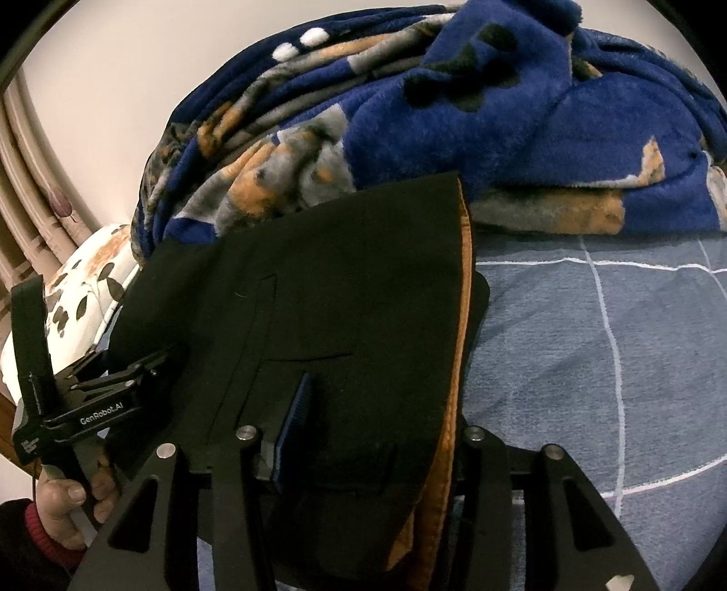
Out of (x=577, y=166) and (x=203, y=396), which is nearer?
(x=577, y=166)

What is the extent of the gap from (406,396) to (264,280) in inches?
4.52

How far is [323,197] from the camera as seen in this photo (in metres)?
0.164

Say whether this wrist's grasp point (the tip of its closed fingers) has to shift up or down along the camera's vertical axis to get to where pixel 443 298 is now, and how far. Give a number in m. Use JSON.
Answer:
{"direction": "up", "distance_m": 0.040}

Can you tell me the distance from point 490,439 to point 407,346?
1.83 inches

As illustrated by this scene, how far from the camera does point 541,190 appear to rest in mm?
123

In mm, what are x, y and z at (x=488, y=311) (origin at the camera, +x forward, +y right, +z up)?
(135, 67, -2)

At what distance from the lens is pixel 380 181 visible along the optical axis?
143 mm

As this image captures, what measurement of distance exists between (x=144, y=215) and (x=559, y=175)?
38.1 cm

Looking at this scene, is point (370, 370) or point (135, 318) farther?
point (135, 318)

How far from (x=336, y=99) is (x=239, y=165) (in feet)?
0.300

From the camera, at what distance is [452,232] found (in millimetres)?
111

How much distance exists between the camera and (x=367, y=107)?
0.422 feet

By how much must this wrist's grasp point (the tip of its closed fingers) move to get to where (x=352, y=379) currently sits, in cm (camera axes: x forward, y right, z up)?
(-2.2, -0.4, 0.8)

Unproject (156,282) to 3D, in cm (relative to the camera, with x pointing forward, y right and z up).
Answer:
(19.2, -17.5, 2.2)

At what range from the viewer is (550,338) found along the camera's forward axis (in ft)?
0.368

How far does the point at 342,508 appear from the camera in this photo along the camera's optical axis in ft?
0.229

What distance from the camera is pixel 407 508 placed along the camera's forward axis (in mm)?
64

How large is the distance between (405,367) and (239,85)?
0.798 ft

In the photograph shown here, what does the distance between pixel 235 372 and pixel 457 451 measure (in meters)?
0.121

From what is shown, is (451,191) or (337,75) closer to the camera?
(451,191)

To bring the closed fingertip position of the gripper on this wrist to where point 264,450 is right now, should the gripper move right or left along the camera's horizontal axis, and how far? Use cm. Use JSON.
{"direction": "left", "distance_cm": 2.9}

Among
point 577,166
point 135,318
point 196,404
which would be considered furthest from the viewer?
point 135,318

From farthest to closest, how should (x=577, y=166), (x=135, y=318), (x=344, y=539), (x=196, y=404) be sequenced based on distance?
(x=135, y=318) → (x=196, y=404) → (x=577, y=166) → (x=344, y=539)

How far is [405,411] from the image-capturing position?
8.9cm

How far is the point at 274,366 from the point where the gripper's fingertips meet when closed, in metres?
0.044

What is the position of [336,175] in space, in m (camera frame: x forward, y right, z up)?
(0.152, -0.014, 0.078)
